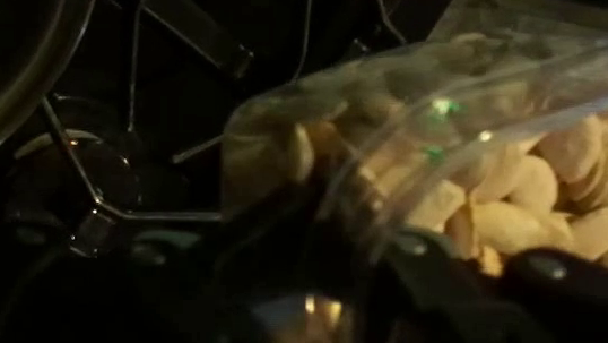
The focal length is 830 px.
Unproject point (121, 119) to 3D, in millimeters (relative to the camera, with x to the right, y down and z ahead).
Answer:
(-97, -27, 431)

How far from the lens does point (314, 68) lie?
50.0cm

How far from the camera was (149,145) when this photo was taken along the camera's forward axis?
44.6cm

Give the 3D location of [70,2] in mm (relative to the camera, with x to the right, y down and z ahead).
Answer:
(-80, -58, 274)

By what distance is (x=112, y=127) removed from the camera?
0.430m

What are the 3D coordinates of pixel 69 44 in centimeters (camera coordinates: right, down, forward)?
(-7.9, -4.3, 27.0)

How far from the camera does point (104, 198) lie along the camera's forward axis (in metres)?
0.434

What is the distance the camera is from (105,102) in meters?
0.423

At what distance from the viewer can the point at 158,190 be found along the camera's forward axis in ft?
1.494

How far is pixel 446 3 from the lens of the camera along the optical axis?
1.911 ft

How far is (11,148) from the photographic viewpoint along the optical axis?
0.403 meters

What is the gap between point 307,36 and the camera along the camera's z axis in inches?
19.41

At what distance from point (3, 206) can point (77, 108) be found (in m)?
0.064
